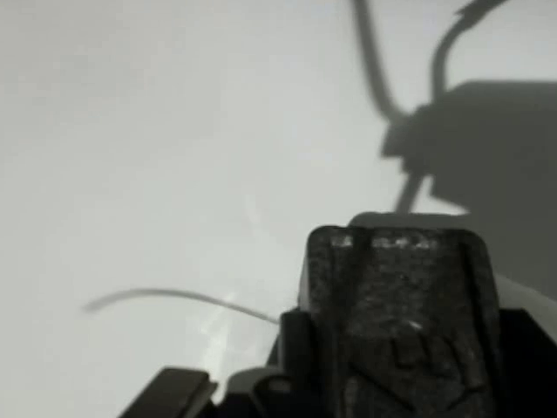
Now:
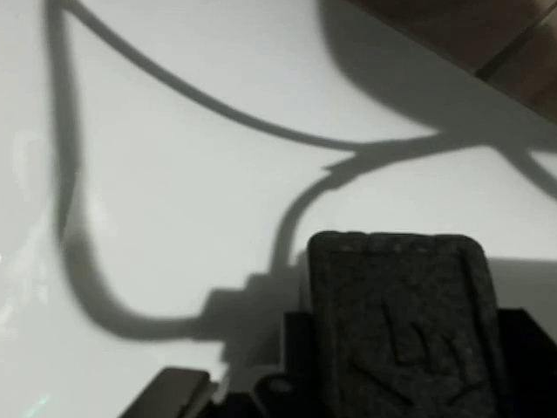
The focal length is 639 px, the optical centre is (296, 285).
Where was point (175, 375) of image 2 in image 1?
on the gripper
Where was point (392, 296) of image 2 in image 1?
moved
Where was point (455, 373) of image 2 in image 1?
moved
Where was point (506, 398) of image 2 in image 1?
on the gripper
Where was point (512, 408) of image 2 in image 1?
on the gripper
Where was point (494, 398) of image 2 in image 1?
on the gripper
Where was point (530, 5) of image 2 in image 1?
out of view
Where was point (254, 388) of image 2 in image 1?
on the gripper
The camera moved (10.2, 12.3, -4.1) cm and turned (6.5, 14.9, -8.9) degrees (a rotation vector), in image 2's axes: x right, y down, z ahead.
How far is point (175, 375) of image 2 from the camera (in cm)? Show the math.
Same point in image 1: it moves with the camera, so can't triangulate
Estimated depth ≈ 12.2 cm
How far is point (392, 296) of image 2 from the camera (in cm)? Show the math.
Same point in image 1: it moved, so can't triangulate
Estimated depth ≈ 15.9 cm
